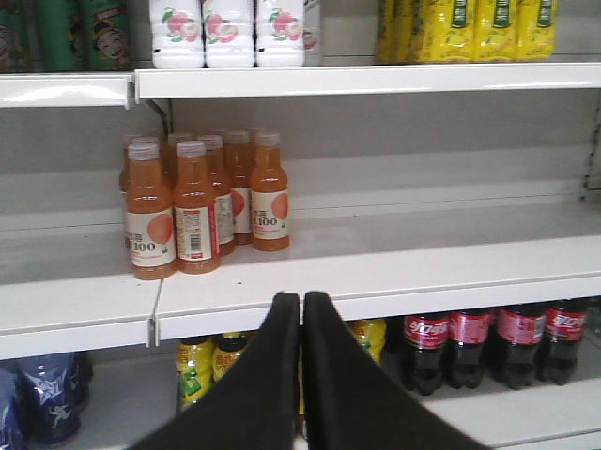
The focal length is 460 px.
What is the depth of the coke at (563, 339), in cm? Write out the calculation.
Physical size ≈ 6.8 cm
Endpoints: (543, 336), (580, 343)
Size in pixels = √((580 − 543)² + (343 − 336)²) = 38 px
Distance = focal length × physical size ÷ size in pixels = 460 × 6.8 ÷ 38 = 82.3 cm
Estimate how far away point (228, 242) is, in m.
0.768
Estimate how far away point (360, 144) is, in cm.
92.1
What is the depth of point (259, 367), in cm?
8.1
